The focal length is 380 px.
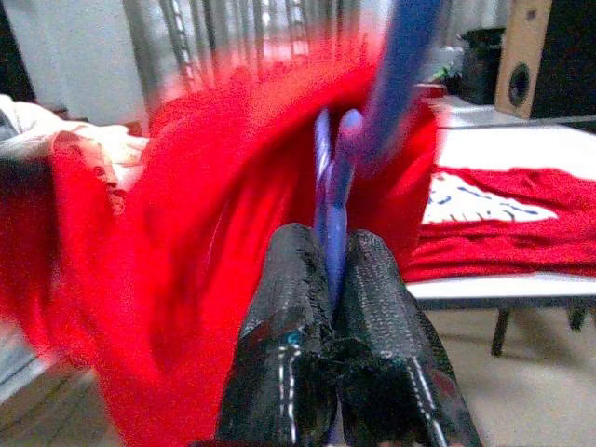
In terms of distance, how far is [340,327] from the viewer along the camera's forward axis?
66mm

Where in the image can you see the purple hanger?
(337, 186)

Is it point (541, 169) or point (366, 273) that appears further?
point (541, 169)

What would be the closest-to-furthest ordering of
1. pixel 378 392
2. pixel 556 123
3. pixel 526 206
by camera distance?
1. pixel 378 392
2. pixel 526 206
3. pixel 556 123

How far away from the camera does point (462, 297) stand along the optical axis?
1.017 ft

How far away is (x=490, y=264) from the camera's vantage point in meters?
0.336

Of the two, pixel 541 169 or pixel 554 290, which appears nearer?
pixel 554 290

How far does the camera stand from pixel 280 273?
2.73 inches

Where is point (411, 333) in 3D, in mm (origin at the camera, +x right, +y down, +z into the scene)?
(19, 18, 60)

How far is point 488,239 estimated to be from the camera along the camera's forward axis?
379 millimetres

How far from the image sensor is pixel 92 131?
50.1 cm

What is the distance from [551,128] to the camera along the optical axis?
87.2 cm

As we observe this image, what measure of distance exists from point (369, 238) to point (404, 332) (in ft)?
0.080

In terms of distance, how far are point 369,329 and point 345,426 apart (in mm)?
17

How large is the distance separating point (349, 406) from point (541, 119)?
3.668 feet

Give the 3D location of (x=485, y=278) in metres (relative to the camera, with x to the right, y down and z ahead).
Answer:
(0.169, 0.050, 0.329)

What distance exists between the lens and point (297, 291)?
0.065 meters
